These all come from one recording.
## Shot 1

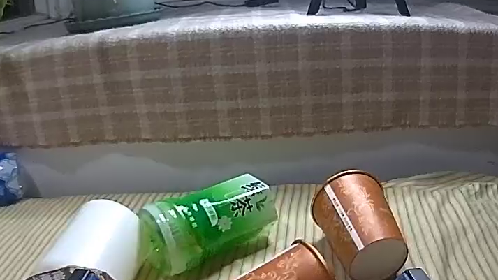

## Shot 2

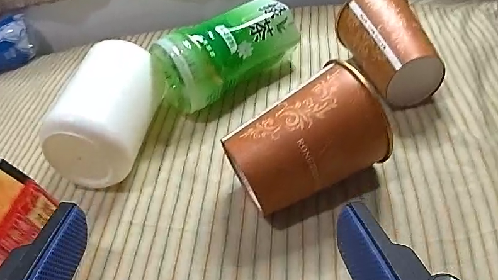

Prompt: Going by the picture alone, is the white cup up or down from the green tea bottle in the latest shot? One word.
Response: down

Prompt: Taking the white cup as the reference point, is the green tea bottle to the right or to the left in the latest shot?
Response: right

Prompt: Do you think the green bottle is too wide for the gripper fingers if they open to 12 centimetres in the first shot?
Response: no

